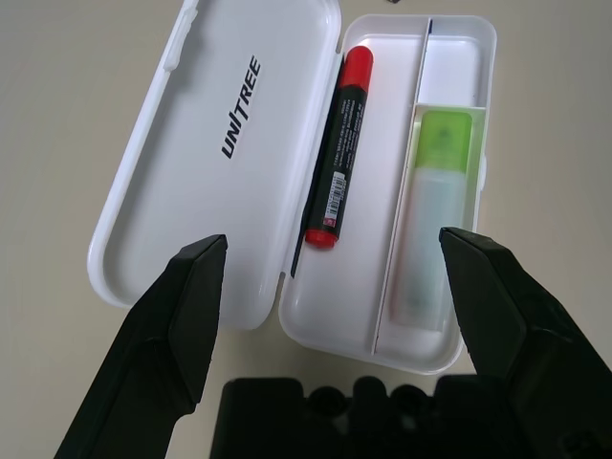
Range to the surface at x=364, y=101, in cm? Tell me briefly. 21.4 cm, roughly.
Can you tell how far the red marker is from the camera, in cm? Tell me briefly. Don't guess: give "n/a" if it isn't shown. Approximately 20.1 cm.
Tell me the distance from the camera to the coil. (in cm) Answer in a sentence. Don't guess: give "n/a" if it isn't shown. n/a
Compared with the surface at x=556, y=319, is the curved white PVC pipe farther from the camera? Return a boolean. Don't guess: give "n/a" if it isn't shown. n/a
